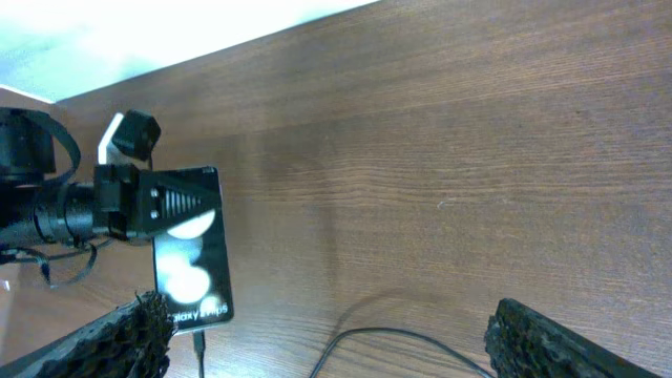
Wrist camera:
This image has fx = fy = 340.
Lining my fingers up with the phone located at <192, 277> takes a sideways move of 139 mm left.
